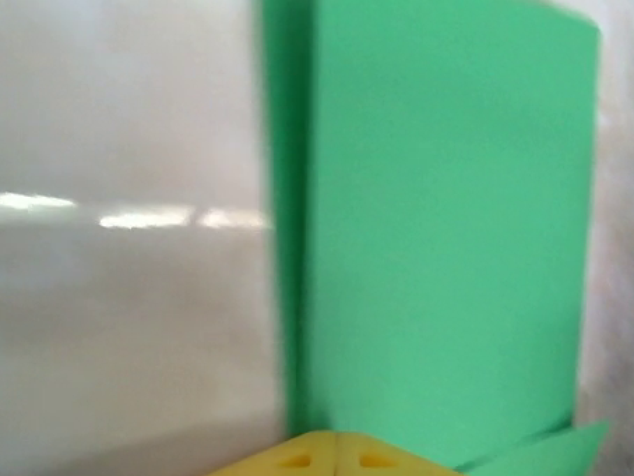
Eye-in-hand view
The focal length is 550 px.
Question: Which is farther away in this picture, the green paper at 446,226 or the spot at pixel 571,233?
Answer: the spot at pixel 571,233

Question: Can you tell if the spot at pixel 102,335 is more than 4 centimeters away from the camera? Reply YES or NO.
Answer: YES

Question: In terms of distance from the camera, by what margin does the spot at pixel 513,88 exceed the spot at pixel 171,399?
Answer: 3.9 centimeters

Question: What's the depth of the spot at pixel 499,30 in this frame?
Answer: 11.0 centimeters

Question: The spot at pixel 393,36 is how far from the camera?
Answer: 9.1 centimeters

Question: What is the depth value of the spot at pixel 433,448?
Answer: 11.0 centimeters

